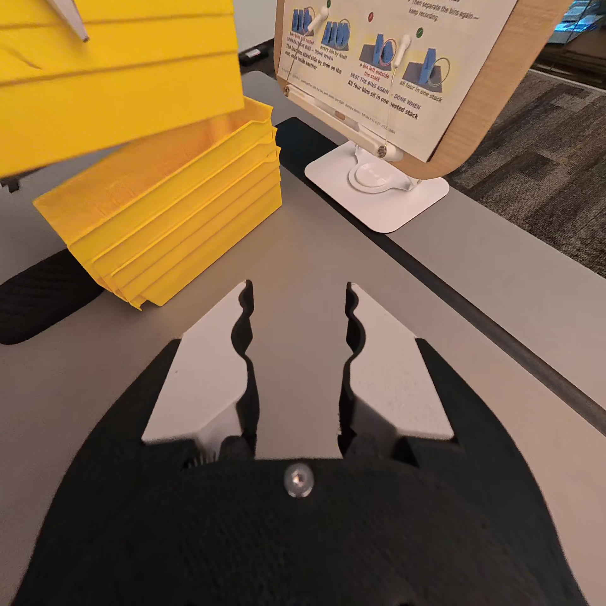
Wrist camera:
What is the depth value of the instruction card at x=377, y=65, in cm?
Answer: 26.7 cm
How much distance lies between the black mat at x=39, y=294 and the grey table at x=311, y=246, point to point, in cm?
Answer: 43.3 cm
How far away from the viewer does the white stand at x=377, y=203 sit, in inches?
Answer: 17.0 in
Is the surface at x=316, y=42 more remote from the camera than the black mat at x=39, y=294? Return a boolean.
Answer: False
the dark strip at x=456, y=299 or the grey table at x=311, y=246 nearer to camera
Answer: The dark strip
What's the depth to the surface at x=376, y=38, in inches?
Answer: 10.2 in
